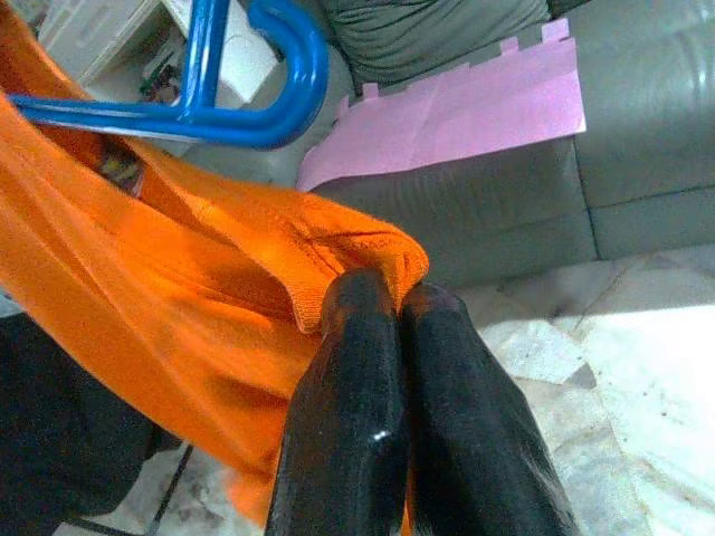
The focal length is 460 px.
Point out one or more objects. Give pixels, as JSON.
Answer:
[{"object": "orange fabric", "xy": [135, 324]}]

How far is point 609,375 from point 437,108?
0.61 meters

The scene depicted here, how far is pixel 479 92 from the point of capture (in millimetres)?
878

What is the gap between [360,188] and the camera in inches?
33.66

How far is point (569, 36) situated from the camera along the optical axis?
2.938ft

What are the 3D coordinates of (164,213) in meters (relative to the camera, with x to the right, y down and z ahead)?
(-0.060, -0.016, 0.138)

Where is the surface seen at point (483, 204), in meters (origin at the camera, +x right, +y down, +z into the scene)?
(0.223, -0.114, 0.825)

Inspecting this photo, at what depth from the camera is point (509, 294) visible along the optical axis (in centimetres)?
103.8

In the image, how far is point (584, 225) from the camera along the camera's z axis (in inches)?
33.47

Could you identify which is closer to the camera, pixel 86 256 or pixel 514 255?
pixel 86 256

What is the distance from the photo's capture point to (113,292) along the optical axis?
143 mm

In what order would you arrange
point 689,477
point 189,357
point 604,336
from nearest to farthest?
point 189,357, point 689,477, point 604,336

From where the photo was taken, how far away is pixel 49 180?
0.494 feet

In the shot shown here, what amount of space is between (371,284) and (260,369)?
55 mm

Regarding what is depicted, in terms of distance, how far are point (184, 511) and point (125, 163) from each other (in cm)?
122.6

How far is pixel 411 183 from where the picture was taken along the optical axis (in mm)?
819

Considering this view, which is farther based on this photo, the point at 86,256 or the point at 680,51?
the point at 680,51
